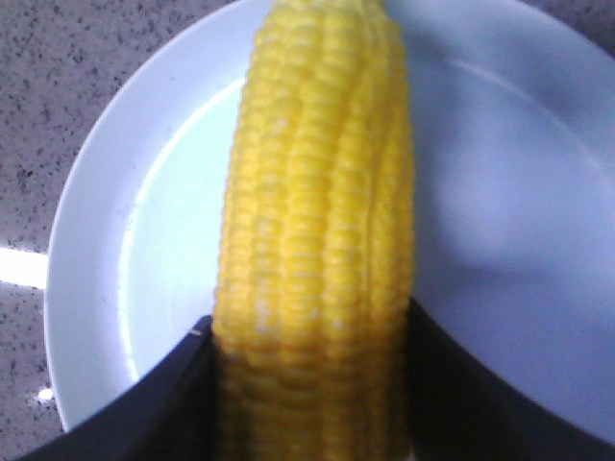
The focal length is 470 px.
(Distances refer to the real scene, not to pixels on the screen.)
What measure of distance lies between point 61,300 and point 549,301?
143 millimetres

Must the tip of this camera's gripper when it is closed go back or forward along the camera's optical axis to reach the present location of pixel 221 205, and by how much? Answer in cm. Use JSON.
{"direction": "forward", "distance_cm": 3.6}

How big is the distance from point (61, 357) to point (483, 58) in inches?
5.99

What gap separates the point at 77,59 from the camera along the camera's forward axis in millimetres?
173

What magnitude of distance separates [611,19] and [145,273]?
15.4 cm

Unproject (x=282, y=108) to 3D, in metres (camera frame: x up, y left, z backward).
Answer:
(0.023, 0.005, -0.100)

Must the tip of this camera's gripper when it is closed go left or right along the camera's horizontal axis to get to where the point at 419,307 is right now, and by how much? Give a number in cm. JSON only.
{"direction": "right", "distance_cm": 2.3}

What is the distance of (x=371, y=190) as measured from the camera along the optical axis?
99 millimetres

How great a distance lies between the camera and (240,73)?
5.63 inches

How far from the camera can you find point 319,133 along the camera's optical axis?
97mm

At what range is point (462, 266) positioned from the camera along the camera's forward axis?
0.431 ft

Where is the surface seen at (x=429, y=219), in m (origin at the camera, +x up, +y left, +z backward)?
(0.000, -0.035, -0.134)

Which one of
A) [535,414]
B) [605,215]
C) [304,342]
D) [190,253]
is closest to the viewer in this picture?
[535,414]

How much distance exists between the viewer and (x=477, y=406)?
7.8 centimetres

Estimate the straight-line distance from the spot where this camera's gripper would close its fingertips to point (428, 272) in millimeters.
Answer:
40

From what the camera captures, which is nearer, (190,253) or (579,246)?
(579,246)

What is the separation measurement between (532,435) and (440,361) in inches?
1.07

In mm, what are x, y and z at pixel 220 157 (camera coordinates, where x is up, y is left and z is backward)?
(20, 27, -151)

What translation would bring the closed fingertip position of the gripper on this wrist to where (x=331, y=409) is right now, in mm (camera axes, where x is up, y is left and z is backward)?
(-4, -2, 26)

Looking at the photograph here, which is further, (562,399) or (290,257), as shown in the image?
(562,399)

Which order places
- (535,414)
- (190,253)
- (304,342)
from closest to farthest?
(535,414) → (304,342) → (190,253)

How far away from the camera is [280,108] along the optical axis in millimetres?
100

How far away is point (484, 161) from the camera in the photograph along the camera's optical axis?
130 mm

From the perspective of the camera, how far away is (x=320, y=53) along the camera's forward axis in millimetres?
100

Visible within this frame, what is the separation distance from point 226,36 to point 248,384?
0.098m

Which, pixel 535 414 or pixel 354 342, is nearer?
pixel 535 414

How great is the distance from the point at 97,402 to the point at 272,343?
86mm
